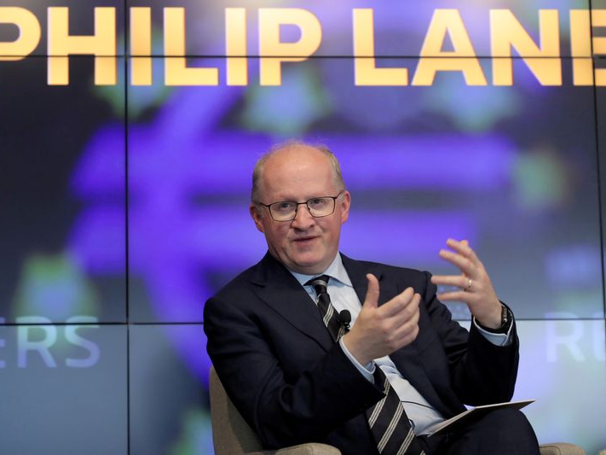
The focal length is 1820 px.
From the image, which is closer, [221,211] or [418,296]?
[418,296]

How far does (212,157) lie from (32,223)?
81 cm

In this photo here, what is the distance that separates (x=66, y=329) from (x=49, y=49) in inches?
47.3

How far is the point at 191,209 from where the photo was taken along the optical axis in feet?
25.1

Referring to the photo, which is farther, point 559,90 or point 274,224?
point 559,90

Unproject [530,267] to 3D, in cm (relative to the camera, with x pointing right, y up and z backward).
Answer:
(99, -17, -789)

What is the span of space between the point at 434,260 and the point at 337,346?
9.63ft

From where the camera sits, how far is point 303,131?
7809 mm

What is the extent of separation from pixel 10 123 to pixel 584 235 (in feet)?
8.27

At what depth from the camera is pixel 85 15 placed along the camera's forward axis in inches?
306

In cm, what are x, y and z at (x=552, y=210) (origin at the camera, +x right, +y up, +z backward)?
(109, 7, -792)

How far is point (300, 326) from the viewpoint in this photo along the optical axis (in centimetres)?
566

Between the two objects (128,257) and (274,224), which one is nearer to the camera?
(274,224)

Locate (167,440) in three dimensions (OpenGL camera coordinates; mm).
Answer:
(-562, -884, -7525)

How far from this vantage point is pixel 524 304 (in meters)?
7.86

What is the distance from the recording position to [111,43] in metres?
7.76

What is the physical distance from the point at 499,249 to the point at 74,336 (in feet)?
6.12

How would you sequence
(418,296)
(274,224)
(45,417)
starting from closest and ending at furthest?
(418,296) < (274,224) < (45,417)

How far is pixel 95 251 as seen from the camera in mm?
7551

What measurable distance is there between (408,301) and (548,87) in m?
3.41

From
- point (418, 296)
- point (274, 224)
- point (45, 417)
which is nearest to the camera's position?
point (418, 296)

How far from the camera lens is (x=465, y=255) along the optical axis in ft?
16.6

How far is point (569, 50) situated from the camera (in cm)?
808
